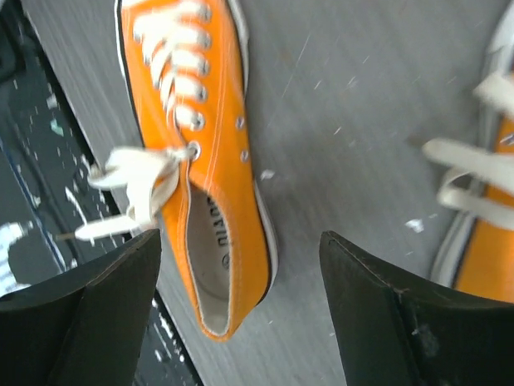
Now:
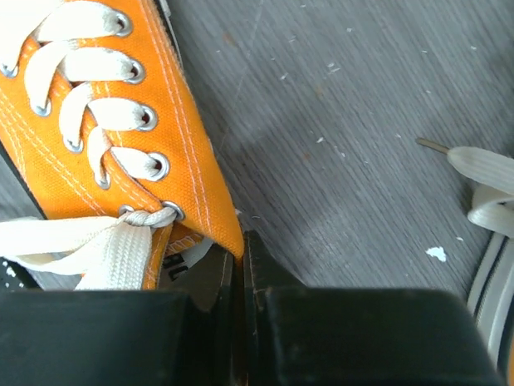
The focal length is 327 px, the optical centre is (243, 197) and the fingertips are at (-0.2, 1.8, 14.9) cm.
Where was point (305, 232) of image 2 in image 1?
[320, 195]
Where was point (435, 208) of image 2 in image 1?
[415, 191]
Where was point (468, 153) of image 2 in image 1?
[437, 143]
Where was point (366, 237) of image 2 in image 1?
[364, 206]
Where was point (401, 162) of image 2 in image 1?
[393, 153]
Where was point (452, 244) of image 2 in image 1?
[427, 219]
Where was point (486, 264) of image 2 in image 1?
[449, 236]
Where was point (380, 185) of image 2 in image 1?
[377, 168]
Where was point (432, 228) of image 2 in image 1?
[412, 205]
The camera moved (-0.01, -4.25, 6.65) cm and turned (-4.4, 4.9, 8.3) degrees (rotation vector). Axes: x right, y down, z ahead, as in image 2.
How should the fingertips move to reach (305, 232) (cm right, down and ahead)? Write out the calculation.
Match in image 1: (320, 195)
Lens distortion: small
With the camera's turn undone = (320, 195) rotated by (4.4, -4.9, -8.3) degrees = (288, 161)
Parallax in y = 161 - 232 = -71 px
Pixels from centre = 161 - 197 = -36 px
Depth = (focal length * move down - pixels from centre * move ahead) / parallax = (327 * (-4.25) - (-36) * 6.65) / (-71) = (-1389.75 - (-239.4)) / (-71) = -1150.35 / (-71) = 16.2 cm
Right of the camera = (x - centre x) * depth / focal length = (305 - 243) * 16.2 / 327 = 3.1 cm
Down from the camera = (y - centre y) * depth / focal length = (232 - 197) * 16.2 / 327 = 1.7 cm
From the fingertips = (right, down, depth) - fingertips = (3.1, 1.7, 16.2) - (-0.2, 1.8, 14.9) = (3.3, -0.1, 1.3) cm
Between the fingers? maybe
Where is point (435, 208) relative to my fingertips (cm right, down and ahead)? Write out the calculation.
Match in image 1: (415, 191)
Lens distortion: small
With the camera's turn undone = (415, 191) rotated by (4.4, -4.9, -8.3) degrees = (378, 145)
Parallax in y = 145 - 208 = -63 px
Pixels from centre = 145 - 197 = -52 px
Depth = (focal length * move down - pixels from centre * move ahead) / parallax = (327 * (-4.25) - (-52) * 6.65) / (-63) = (-1389.75 - (-345.8)) / (-63) = -1043.95 / (-63) = 16.6 cm
Right of the camera = (x - centre x) * depth / focal length = (435 - 243) * 16.6 / 327 = 9.7 cm
Down from the camera = (y - centre y) * depth / focal length = (208 - 197) * 16.6 / 327 = 0.6 cm
From the fingertips = (right, down, depth) - fingertips = (9.7, 0.6, 16.6) - (-0.2, 1.8, 14.9) = (9.9, -1.2, 1.7) cm
Between the fingers? no
